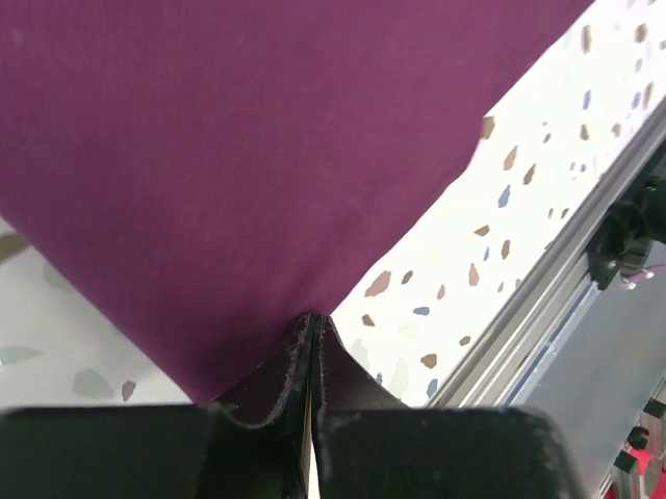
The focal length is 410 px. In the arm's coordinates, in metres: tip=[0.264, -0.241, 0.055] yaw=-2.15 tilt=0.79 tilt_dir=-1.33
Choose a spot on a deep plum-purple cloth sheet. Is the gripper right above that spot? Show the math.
Deep plum-purple cloth sheet: at (213, 160)
Spot straight below the gripper: (295, 304)
Gap right in the image ≈ -0.026 m
Gap up in the image ≈ 0.056 m
Image right, in the arm's axes = (cos(yaw), sin(yaw)) = (cos(-2.15), sin(-2.15)) = (-0.547, -0.837)
Image up, in the arm's axes = (-sin(yaw), cos(yaw)) = (0.837, -0.547)
Move = gap right × image right + gap up × image up = -0.026 × (-0.547, -0.837) + 0.056 × (0.837, -0.547) = (0.061, -0.009) m
Goal = tip + move = (0.264, -0.241) + (0.061, -0.009) = (0.325, -0.250) m
Length of the move = √(0.061² + (-0.009)²) = 0.062 m
Lined up (within 0.02 m)? 0.062 ≥ 0.02, so no
